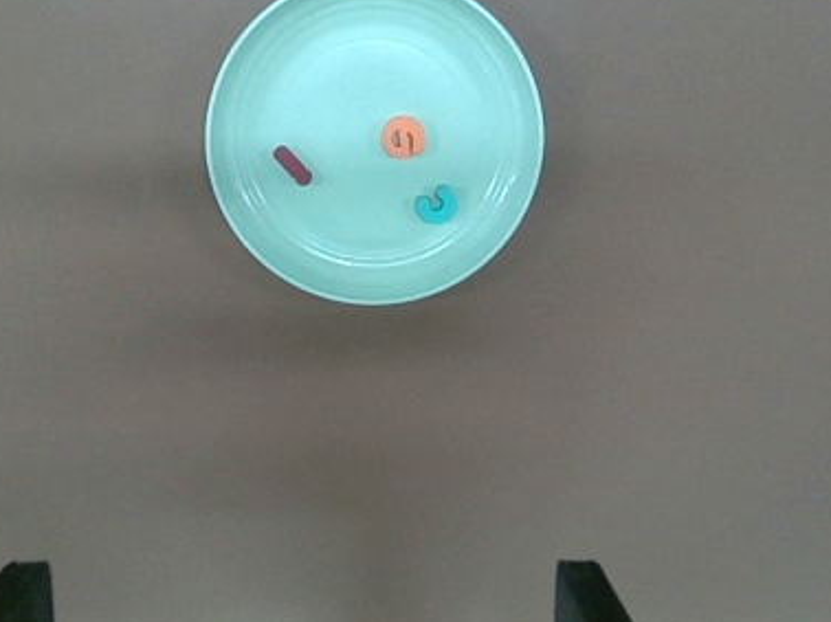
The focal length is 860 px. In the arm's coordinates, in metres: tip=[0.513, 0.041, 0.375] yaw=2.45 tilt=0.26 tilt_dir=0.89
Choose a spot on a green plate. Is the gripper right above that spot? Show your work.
Green plate: at (377, 121)
Where the gripper would land: (339, 150)
Gap right in the image ≈ 0.023 m
Gap up in the image ≈ 0.016 m
Image right, in the arm's axes = (cos(yaw), sin(yaw)) = (cos(2.45), sin(2.45)) = (-0.770, 0.638)
Image up, in the arm's axes = (-sin(yaw), cos(yaw)) = (-0.638, -0.770)
Move = gap right · image right + gap up · image up = 0.023 · (-0.770, 0.638) + 0.016 · (-0.638, -0.770) = (-0.028, 0.002) m
Goal = tip + move = (0.513, 0.041) + (-0.028, 0.002) = (0.485, 0.043) m
Length of the move = √((-0.028)² + 0.002²) = 0.028 m
Lined up (within 0.02 m)? 0.028 ≥ 0.02, so no
